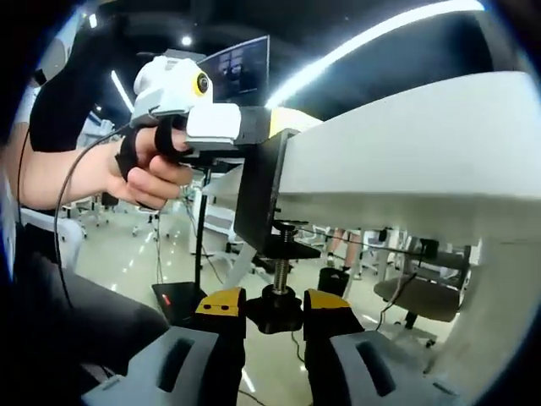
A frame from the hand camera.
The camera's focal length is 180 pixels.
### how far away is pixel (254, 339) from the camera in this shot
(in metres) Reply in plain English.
It's roughly 0.756 metres from the lens.

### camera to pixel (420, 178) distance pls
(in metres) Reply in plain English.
Depth: 0.024 metres.

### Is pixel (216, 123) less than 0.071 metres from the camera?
no

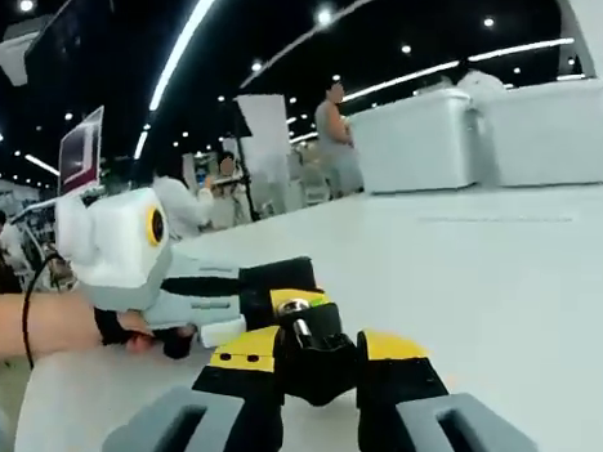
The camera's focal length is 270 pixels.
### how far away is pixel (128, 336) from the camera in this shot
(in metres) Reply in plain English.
It's roughly 0.171 metres from the lens.

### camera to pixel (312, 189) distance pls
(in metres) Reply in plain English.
Depth: 3.851 metres.

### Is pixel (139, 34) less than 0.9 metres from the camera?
no

